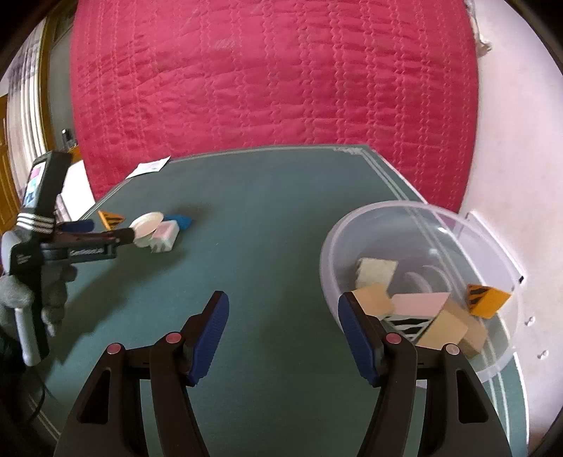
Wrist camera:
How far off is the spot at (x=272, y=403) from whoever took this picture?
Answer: Maybe 0.116 meters.
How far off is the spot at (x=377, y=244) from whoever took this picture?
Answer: Maybe 0.230 meters.
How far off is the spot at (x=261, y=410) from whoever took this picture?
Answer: Maybe 0.112 meters.
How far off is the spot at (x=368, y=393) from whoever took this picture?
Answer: Maybe 0.113 meters.
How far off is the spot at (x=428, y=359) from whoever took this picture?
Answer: Maybe 0.061 meters.
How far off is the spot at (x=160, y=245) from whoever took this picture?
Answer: Maybe 0.247 meters.
